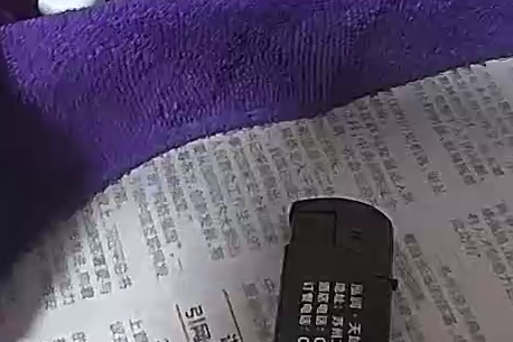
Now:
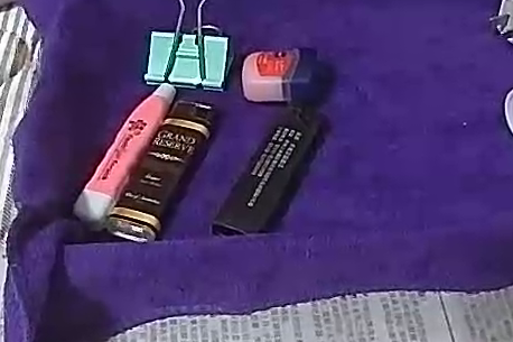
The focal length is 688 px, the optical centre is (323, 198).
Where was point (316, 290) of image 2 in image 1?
[423, 60]
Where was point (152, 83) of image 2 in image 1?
out of view
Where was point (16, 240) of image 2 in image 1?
out of view
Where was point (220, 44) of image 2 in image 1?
out of view
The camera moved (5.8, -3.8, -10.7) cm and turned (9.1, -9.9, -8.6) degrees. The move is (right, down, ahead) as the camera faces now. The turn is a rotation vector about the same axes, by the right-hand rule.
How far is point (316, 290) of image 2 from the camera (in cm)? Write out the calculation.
In image 1: (423, 60)
Lens distortion: small
With the camera's turn undone = (423, 60) rotated by (-9.1, 9.9, 8.6) degrees = (558, 193)
Shift in x = 558 − 316 = 242 px
Pixels from centre = 558 − 323 = 235 px
Depth = (focal length × move right − pixels from centre × move ahead) / shift = (688 × 5.8 − 235 × (-10.7)) / 242 = (3990.4 − (-2514.5)) / 242 = 6504.9 / 242 = 26.9 cm
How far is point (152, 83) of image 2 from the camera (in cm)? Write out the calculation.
In image 1: out of view, so can't triangulate
Depth ≈ 34.3 cm
